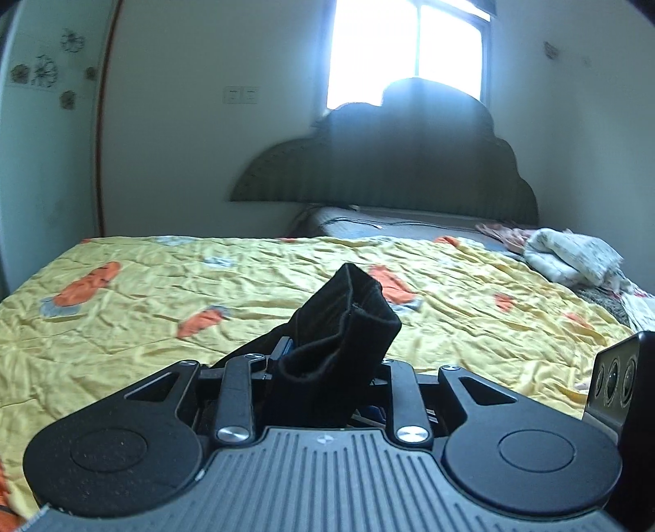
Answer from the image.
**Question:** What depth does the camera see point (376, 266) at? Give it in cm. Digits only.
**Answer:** 70.9

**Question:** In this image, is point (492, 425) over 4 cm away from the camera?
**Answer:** yes

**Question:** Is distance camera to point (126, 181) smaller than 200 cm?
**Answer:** yes

